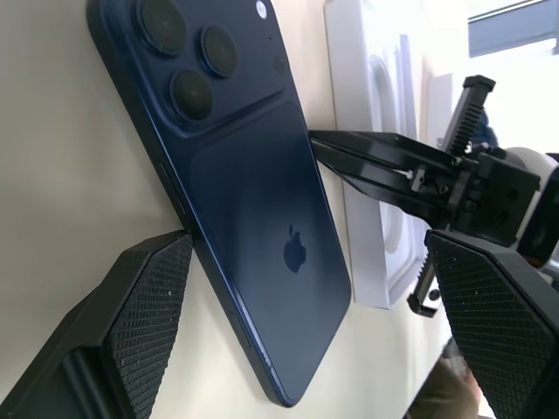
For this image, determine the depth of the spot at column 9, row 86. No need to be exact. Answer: 7 centimeters
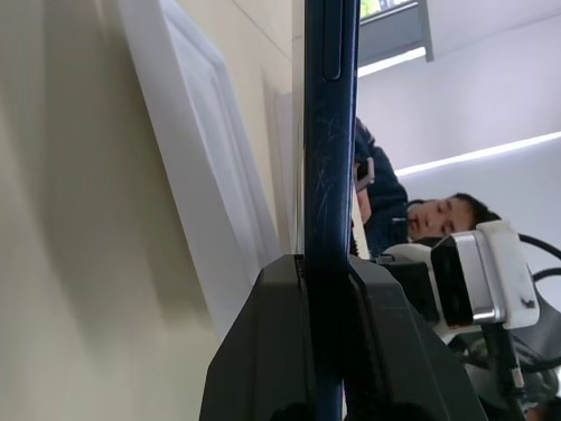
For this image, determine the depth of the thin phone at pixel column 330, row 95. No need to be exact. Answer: 8 centimeters
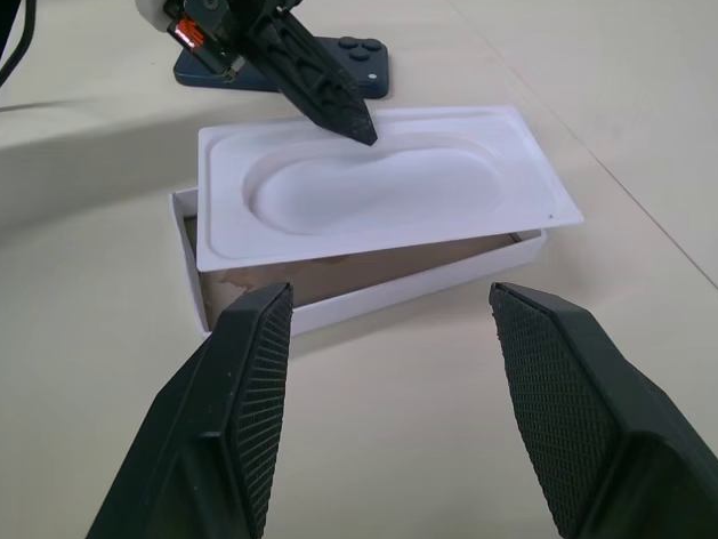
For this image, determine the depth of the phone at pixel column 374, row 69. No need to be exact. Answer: 33 centimeters
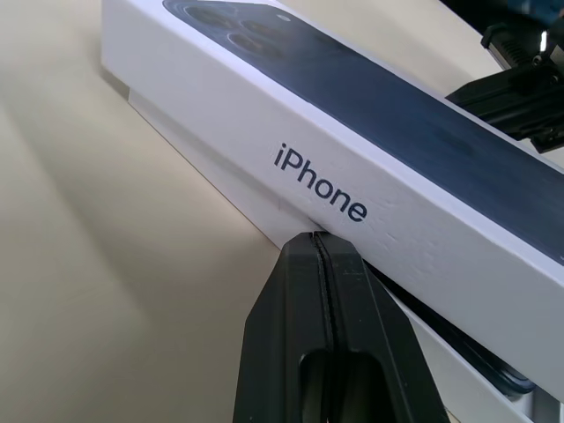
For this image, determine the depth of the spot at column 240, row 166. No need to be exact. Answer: 10 centimeters
